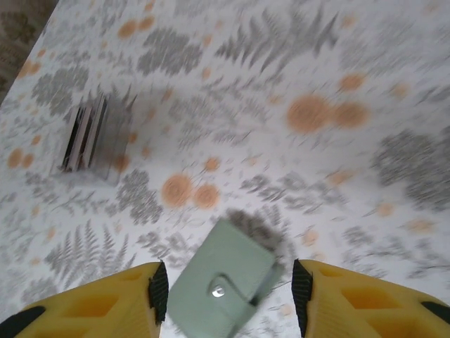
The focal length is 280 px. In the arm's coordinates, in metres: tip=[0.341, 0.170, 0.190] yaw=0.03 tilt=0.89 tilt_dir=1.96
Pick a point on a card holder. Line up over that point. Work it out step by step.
Card holder: pixel (219, 291)
Where the gripper would land: (307, 274)
Gap right in the picture ≈ -0.074 m
Gap up in the picture ≈ -0.014 m
Picture right, in the arm's axes = (cos(yaw), sin(yaw)) = (cos(0.03), sin(0.03)) = (1.000, 0.030)
Picture up, in the arm's axes = (-sin(yaw), cos(yaw)) = (-0.030, 1.000)
Move = gap right * picture right + gap up * picture up = -0.074 * (1.000, 0.030) + (-0.014) * (-0.030, 1.000) = (-0.074, -0.016) m
New position = tip + move = (0.341, 0.170) + (-0.074, -0.016) = (0.267, 0.154) m
Length of the move = sqrt((-0.074)^2 + (-0.016)^2) = 0.076 m
Lined up before the move (within 0.02 m)? 0.076 >= 0.02, so no
